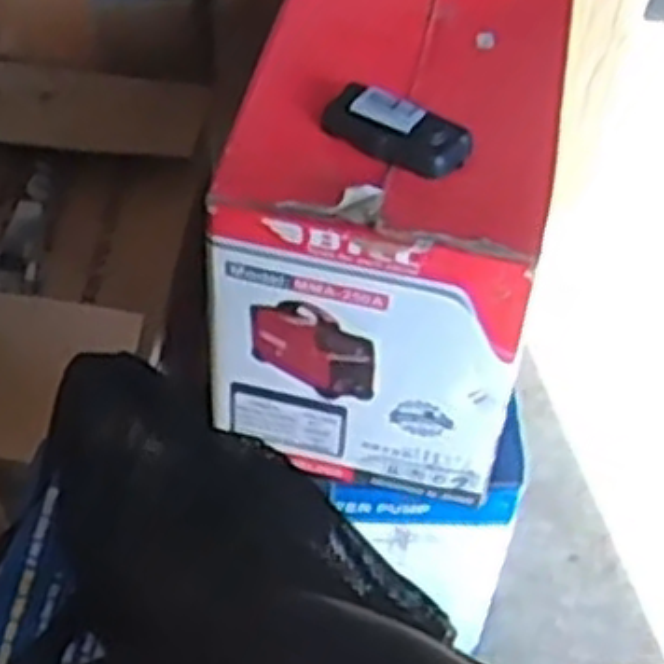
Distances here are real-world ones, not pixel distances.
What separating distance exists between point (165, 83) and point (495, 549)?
556 millimetres

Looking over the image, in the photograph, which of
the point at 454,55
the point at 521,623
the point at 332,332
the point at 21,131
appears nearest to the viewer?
the point at 332,332

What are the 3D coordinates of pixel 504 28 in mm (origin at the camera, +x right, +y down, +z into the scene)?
(140, -245, 943)

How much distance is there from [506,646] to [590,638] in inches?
3.64

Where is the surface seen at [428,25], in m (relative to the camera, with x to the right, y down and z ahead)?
(0.080, -0.254, 0.963)

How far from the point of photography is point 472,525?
1014 mm

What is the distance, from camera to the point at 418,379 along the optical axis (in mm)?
865

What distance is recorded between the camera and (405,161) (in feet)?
2.69

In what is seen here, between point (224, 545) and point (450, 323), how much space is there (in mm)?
237

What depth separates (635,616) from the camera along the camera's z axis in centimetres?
127.1

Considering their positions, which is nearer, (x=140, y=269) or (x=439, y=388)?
(x=439, y=388)

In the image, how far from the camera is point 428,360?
85.1 centimetres

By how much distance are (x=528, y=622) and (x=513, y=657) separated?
43 millimetres

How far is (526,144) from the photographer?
0.88 metres

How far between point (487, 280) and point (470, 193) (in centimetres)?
7.6

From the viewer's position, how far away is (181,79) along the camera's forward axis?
1180 millimetres

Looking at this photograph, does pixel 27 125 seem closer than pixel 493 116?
No

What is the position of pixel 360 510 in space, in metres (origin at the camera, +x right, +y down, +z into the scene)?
(0.024, 0.148, 0.997)

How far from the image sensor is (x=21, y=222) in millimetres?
1108

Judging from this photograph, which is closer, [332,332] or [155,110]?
[332,332]

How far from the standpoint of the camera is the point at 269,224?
79.1 cm

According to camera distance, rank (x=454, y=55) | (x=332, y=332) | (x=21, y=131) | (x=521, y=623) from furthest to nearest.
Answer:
(x=521, y=623)
(x=21, y=131)
(x=454, y=55)
(x=332, y=332)

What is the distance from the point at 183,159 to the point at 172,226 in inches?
3.04
